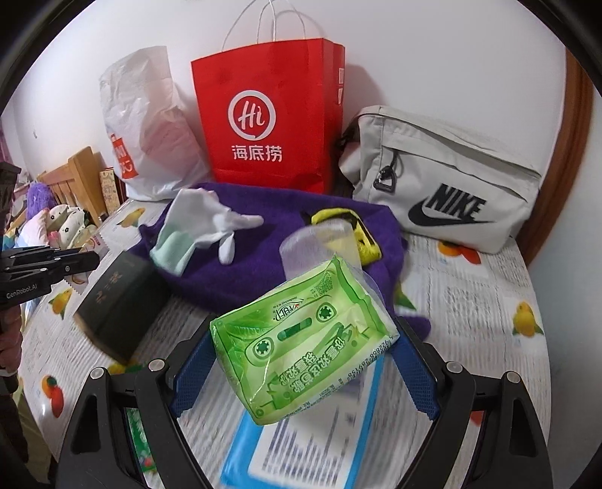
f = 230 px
the surface at <442, 96> depth (from camera) ... 29 centimeters
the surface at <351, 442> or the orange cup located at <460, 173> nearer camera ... no orange cup in this image
the surface at <277, 292> distance from the grey Nike bag located at <444, 181> ... 29 centimeters
green tissue pack position in the image ... <301, 346>
